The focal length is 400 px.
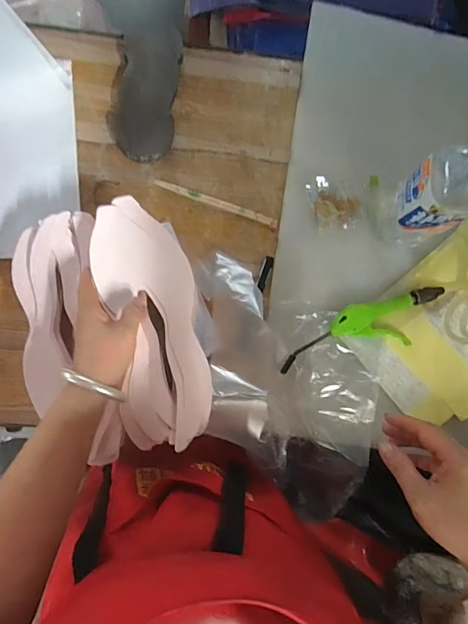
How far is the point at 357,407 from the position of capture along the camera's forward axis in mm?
580

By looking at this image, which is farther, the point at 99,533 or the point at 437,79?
the point at 437,79

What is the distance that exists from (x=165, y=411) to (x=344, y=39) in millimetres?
661

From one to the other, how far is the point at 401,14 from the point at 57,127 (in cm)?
92.3

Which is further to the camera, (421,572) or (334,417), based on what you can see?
(334,417)

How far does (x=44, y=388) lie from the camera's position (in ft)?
1.432

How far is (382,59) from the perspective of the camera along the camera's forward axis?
2.323 ft

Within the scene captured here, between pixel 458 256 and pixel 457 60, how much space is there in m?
0.367

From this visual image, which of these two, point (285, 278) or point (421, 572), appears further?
point (285, 278)

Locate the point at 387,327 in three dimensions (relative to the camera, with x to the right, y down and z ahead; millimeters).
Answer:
(221, 23, 590)

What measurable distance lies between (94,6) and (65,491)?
977mm

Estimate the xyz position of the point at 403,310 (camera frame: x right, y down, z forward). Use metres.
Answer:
(0.244, -0.002, 0.592)

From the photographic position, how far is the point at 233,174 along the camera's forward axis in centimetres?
62.3

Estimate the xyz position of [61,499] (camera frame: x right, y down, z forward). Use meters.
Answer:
(-0.150, 0.163, 0.342)

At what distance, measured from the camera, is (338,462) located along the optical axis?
0.563 meters

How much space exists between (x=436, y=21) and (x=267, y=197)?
0.796 meters

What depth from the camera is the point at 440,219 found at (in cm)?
50.2

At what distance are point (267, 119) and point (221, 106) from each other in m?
0.075

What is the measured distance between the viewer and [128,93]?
572 mm

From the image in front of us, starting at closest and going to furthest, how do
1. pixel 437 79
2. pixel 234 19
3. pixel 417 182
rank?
pixel 417 182
pixel 437 79
pixel 234 19

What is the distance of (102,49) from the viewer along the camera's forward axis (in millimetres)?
610

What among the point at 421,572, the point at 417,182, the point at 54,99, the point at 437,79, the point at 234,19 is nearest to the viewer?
the point at 421,572

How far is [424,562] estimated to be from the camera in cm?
42.2
